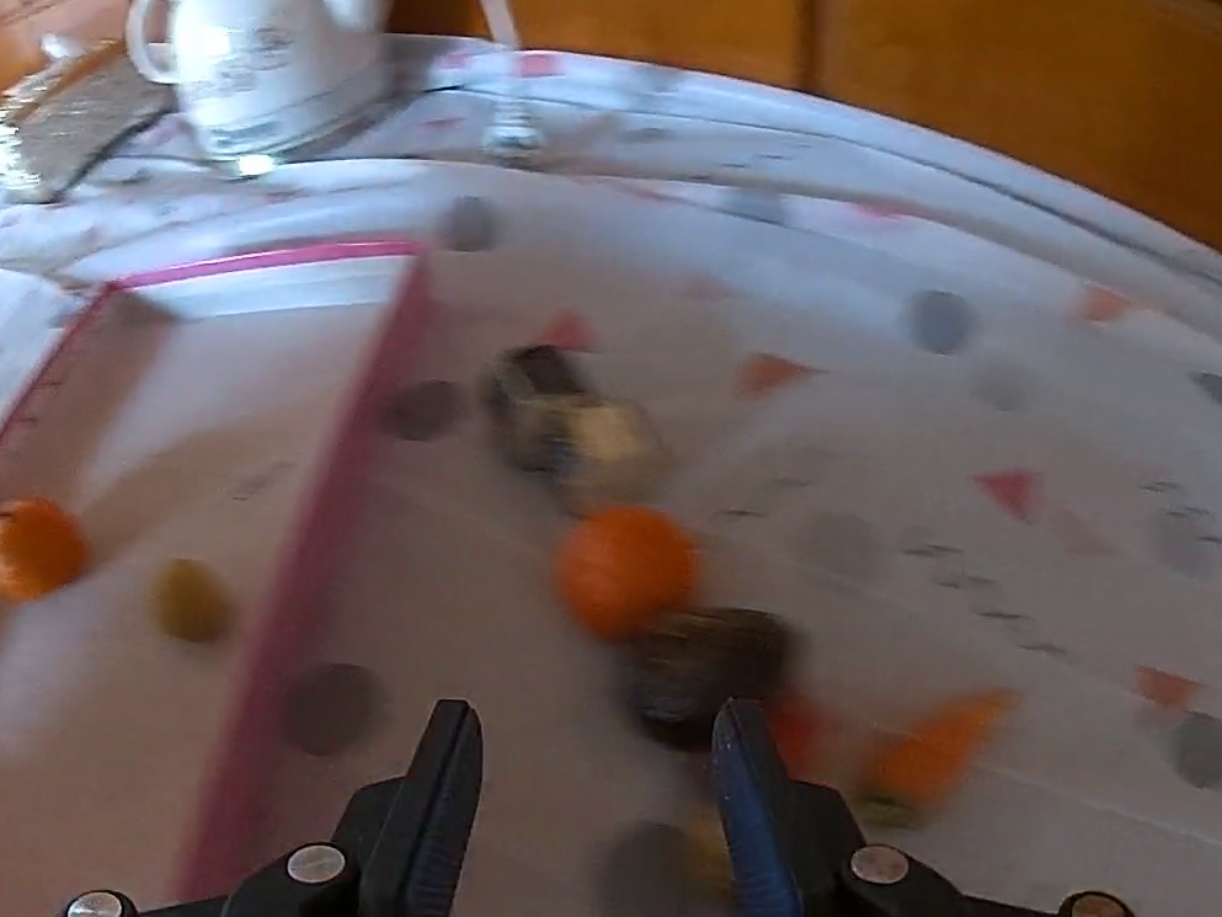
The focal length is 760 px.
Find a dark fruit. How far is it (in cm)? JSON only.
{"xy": [711, 664], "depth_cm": 18.2}
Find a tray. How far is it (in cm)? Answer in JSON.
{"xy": [342, 473], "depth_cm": 24.8}
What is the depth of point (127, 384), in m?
0.317
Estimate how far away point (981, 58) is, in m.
0.323
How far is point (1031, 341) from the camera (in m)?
0.286
